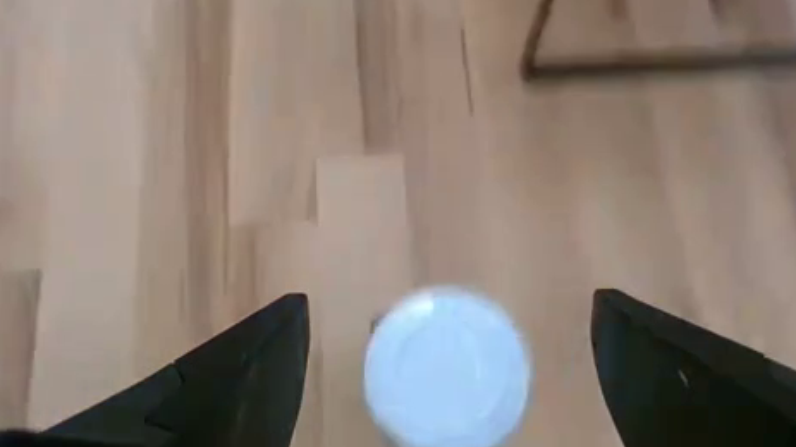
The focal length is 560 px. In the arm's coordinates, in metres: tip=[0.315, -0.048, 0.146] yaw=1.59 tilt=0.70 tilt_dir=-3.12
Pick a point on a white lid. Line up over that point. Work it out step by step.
White lid: at (449, 363)
Where the gripper would land: (441, 344)
Offset right in the picture ≈ 0.002 m
Offset up in the picture ≈ -0.005 m
Picture right, in the arm's axes = (cos(yaw), sin(yaw)) = (cos(1.59), sin(1.59)) = (-0.019, 1.000)
Picture up, in the arm's axes = (-sin(yaw), cos(yaw)) = (-1.000, -0.019)
Move = offset right × picture right + offset up × picture up = 0.002 × (-0.019, 1.000) + (-0.005) × (-1.000, -0.019) = (0.005, 0.002) m
Goal = tip + move = (0.315, -0.048) + (0.005, 0.002) = (0.320, -0.046) m
Length of the move = √(0.005² + 0.002²) = 0.005 m
Lined up before the move (within 0.02 m)? 0.005 < 0.02, so yes
